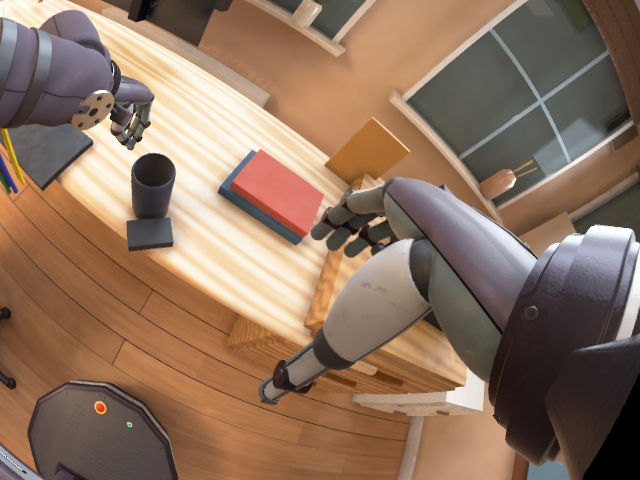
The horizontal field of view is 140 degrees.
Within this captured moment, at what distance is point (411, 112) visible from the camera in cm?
117.4

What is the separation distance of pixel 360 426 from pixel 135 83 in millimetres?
1840

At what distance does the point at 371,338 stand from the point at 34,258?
150.9cm

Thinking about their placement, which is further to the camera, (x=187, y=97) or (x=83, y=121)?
(x=187, y=97)

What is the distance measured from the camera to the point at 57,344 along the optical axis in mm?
658

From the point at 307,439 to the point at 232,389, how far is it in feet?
1.686

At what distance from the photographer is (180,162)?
58.9 cm

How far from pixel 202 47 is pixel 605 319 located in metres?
1.938

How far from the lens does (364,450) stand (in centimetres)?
126.6

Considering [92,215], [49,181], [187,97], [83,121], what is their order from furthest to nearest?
[92,215] → [187,97] → [49,181] → [83,121]

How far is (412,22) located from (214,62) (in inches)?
44.40

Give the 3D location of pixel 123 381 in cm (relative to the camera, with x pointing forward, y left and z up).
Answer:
(79.2, 85.6, -61.6)

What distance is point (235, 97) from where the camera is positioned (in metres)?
0.811

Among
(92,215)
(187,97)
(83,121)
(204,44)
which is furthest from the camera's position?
(204,44)

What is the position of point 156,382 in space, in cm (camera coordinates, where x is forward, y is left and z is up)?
(88.2, 72.7, -63.4)

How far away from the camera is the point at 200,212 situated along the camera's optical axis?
57.2 centimetres

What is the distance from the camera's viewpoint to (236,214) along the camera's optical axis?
62.8cm

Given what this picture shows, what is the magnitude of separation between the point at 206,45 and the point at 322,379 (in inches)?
78.68

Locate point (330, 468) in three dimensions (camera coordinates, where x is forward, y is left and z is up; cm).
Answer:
(110.3, -6.1, -132.0)

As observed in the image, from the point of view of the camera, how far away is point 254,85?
1.323 m

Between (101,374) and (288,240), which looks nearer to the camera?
(288,240)

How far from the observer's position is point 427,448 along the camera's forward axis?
132.2 cm

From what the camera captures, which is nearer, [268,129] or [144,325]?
[268,129]
